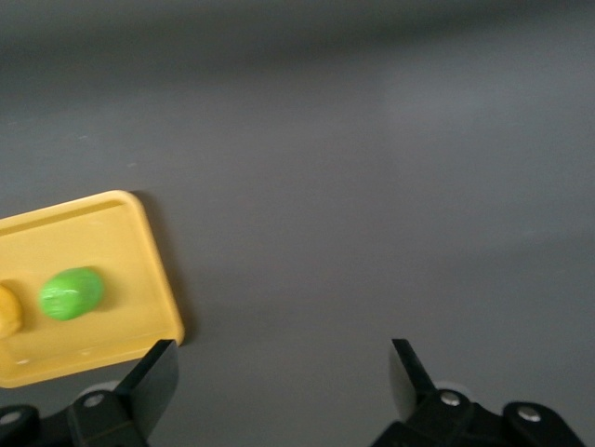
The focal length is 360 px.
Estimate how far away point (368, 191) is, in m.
0.55
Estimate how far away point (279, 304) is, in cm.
57.7
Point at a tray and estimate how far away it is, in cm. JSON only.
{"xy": [99, 232], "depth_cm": 55.1}
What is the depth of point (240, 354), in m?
0.59
